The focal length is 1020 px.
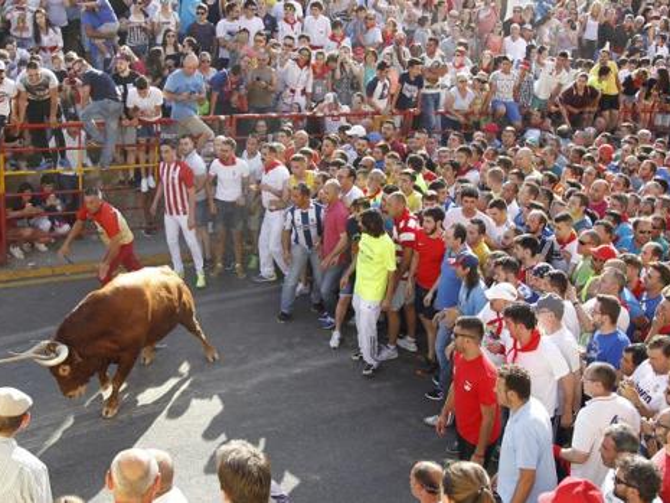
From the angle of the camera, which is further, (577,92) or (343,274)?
(577,92)

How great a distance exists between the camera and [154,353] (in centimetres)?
1088

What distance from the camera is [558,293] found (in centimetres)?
884

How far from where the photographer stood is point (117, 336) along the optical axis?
948 cm

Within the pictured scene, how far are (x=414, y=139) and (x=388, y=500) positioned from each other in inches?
309

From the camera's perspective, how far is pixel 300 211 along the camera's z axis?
39.3 feet

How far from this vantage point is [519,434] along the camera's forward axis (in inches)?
259

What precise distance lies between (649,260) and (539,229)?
1.14m

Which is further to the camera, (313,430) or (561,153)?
(561,153)

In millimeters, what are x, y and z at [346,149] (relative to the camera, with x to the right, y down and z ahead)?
(166, -1478, 14692)

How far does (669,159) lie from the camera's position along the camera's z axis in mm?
14044

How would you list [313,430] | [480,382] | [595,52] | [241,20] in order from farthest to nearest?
[595,52]
[241,20]
[313,430]
[480,382]

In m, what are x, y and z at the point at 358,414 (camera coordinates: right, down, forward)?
(0.22, 1.55, 9.68)

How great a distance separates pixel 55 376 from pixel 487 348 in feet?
12.8

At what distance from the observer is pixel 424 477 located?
5844 millimetres

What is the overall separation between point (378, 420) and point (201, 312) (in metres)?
3.32

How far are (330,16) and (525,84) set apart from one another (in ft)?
14.7

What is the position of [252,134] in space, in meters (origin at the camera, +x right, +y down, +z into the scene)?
(-1.17, -1.66, 14.38)

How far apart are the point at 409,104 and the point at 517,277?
833 centimetres

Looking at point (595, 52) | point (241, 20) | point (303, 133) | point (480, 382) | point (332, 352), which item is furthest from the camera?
point (595, 52)

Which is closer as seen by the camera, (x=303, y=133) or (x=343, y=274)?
(x=343, y=274)

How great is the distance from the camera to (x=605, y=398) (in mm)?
6976

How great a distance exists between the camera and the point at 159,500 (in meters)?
5.57
